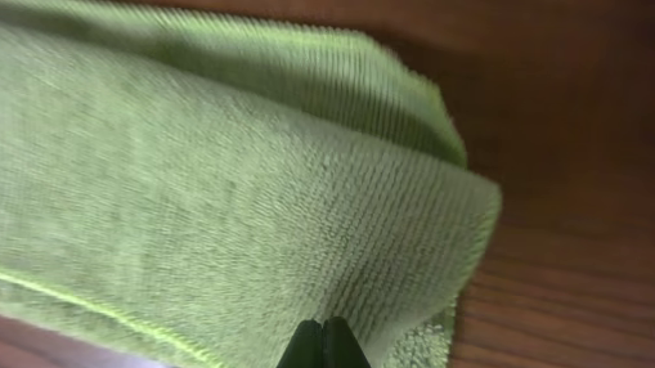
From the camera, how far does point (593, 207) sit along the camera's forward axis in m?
0.134

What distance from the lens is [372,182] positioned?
110 mm

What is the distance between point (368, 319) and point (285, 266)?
0.028m

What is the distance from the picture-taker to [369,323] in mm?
111

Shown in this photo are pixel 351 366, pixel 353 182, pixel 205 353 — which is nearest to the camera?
pixel 351 366

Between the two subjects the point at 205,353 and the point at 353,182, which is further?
the point at 205,353

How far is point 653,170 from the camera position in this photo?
13.1cm

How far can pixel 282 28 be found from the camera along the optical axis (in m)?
0.139

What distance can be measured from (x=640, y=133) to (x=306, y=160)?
4.12 inches

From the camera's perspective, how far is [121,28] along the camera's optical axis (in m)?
0.145

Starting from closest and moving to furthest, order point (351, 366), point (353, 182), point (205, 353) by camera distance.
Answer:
1. point (351, 366)
2. point (353, 182)
3. point (205, 353)

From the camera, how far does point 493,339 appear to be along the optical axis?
139 millimetres

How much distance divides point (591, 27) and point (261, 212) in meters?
0.116

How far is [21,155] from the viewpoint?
136mm

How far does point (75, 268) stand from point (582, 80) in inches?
6.90

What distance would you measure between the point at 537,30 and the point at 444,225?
0.238 feet

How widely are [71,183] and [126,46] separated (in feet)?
0.167

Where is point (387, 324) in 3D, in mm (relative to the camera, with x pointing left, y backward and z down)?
(-16, -111, 38)

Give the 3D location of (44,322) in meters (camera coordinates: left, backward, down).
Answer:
(0.103, -0.146, 0.050)

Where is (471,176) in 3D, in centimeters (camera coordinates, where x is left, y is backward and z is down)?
(-3.8, -11.0, -0.2)

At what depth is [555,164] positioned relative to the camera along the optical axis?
134mm

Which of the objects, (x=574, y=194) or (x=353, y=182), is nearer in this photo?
(x=353, y=182)

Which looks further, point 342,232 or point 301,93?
point 301,93
